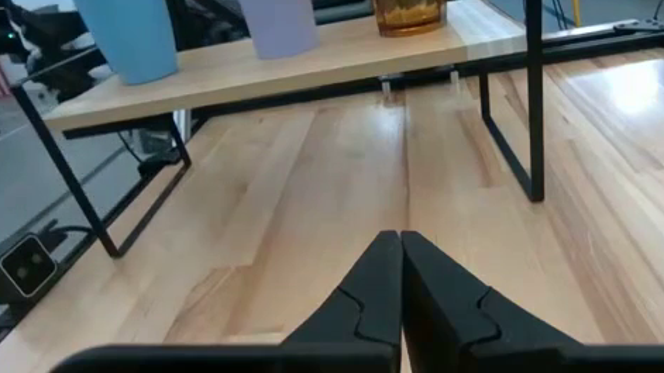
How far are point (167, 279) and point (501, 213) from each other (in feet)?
0.975

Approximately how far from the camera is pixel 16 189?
298.7 cm

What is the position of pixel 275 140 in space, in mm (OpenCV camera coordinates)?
(-77, -65, 640)

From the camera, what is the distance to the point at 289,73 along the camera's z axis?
35.5cm

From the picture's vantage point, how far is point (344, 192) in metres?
0.475

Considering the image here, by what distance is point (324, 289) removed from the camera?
1.163ft

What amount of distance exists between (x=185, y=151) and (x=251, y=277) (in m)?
0.298

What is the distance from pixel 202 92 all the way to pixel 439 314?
328 mm

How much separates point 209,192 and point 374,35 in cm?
26.7

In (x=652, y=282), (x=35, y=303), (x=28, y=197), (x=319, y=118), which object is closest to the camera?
(x=652, y=282)

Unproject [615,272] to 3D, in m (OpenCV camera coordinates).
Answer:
(0.194, 0.059, 0.301)

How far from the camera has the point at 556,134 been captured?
48.4cm

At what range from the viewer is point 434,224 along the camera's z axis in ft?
1.290

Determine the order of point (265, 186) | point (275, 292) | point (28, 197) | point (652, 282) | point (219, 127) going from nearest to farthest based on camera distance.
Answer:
point (652, 282)
point (275, 292)
point (265, 186)
point (219, 127)
point (28, 197)

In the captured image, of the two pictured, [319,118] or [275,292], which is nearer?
[275,292]

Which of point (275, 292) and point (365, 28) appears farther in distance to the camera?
point (365, 28)

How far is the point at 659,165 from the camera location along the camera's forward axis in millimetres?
394

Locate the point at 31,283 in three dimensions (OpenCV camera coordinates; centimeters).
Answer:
(-26.4, 8.6, 42.1)

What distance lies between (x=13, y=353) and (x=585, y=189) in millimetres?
489

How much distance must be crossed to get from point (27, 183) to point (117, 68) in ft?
10.346

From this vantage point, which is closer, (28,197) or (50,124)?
(50,124)

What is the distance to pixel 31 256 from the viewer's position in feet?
1.396

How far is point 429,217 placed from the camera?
0.403 m
